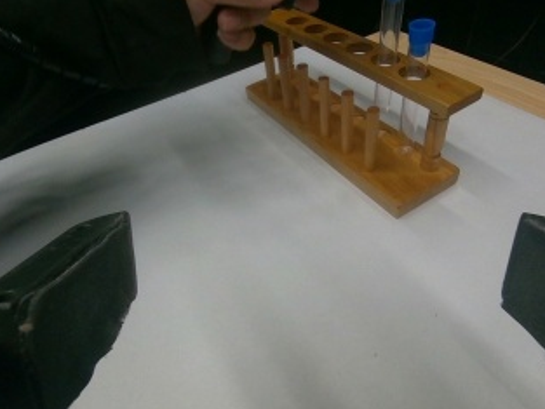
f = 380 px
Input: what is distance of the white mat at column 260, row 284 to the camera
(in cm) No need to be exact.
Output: 26
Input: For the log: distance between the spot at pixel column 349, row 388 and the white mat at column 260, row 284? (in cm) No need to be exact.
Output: 9
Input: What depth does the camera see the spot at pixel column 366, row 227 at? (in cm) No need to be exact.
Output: 29
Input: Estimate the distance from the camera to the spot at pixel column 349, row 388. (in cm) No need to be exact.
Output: 21
